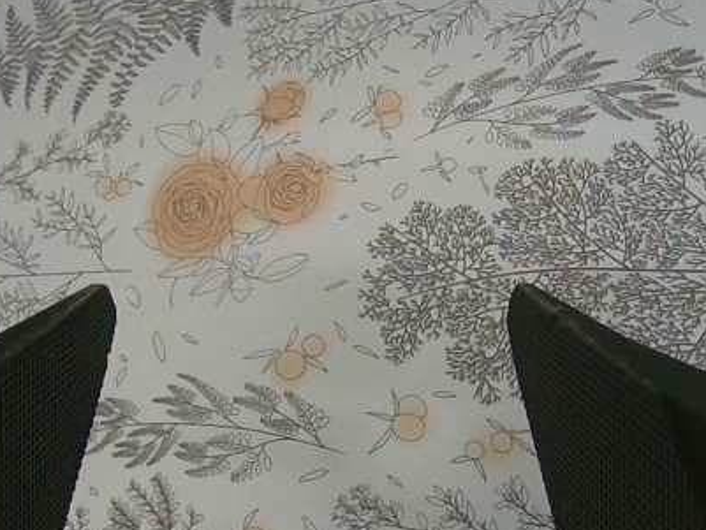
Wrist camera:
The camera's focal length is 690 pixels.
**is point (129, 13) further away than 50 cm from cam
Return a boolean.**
false

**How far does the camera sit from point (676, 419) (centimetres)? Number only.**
8.4

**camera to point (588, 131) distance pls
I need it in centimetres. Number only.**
24.2

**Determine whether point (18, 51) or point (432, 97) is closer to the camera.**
point (432, 97)

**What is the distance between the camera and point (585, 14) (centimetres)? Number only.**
25.2

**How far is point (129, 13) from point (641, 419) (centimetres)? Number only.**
30.0

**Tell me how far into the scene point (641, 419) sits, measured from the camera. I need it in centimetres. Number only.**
9.2

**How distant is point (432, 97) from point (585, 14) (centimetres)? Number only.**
6.3

